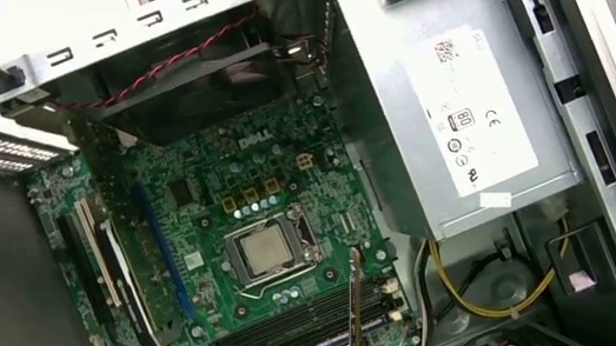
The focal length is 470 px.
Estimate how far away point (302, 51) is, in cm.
31.3
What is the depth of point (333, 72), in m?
0.330
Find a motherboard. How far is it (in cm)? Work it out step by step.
Position in the image: (203, 247)
Edge pixels: (75, 304), (365, 197)
Apparent size = √((365 − 75)² + (304 − 197)²) = 309 px
Physical size ≈ 24.3 cm
Depth = focal length × physical size ÷ apparent size = 470 × 24.3 ÷ 309 = 37.0 cm
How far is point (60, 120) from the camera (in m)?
0.290
